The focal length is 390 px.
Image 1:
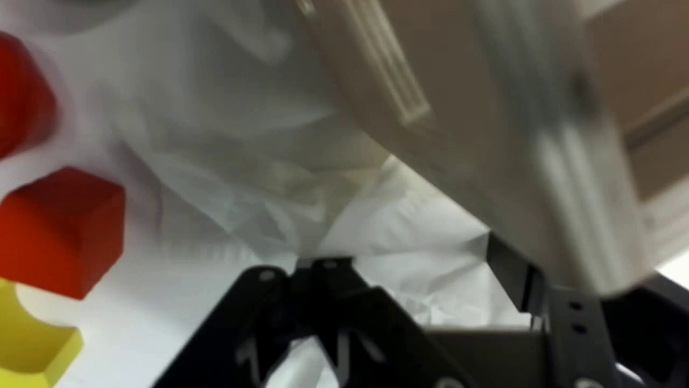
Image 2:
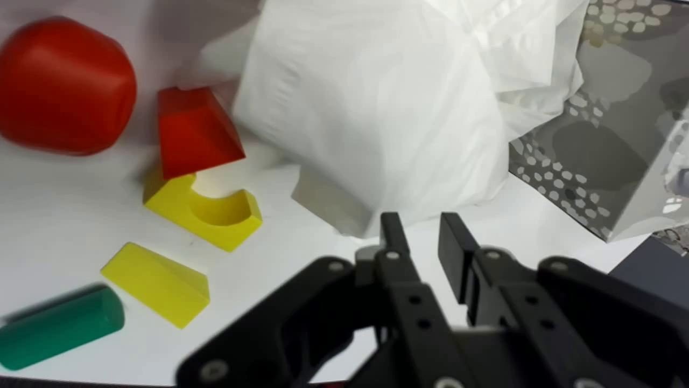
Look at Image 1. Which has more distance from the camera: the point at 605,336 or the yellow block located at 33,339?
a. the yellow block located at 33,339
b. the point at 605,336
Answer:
a. the yellow block located at 33,339
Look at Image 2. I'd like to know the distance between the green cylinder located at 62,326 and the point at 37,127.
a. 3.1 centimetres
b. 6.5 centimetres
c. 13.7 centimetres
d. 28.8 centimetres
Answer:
c. 13.7 centimetres
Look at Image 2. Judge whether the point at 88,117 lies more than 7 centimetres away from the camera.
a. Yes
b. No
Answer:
a. Yes
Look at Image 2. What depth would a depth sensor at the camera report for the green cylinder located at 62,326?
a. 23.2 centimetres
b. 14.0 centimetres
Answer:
a. 23.2 centimetres
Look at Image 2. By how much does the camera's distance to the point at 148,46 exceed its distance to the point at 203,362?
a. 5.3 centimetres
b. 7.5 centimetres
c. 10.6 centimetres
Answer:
c. 10.6 centimetres
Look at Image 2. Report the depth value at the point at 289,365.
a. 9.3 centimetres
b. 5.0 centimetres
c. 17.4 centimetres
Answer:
a. 9.3 centimetres
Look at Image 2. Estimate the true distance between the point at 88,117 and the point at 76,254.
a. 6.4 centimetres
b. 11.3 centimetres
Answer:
b. 11.3 centimetres
